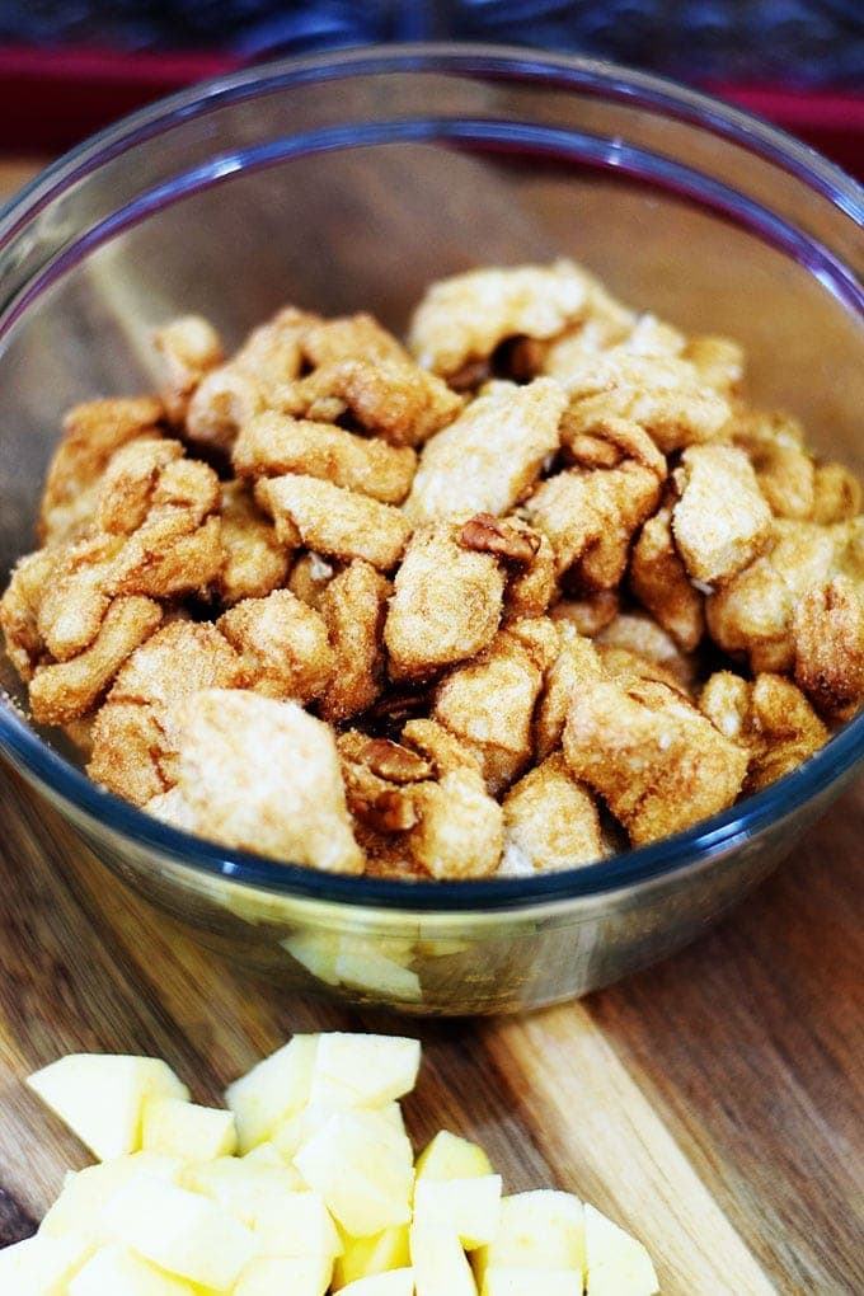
Determine the length of the cubed biscuit piece seen at (x=266, y=779). [meters] Return JSON. -> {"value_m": 0.042}
To pick up the cubed biscuit piece seen at (x=266, y=779), how wide is it across, in meters? Return JSON. -> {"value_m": 0.028}
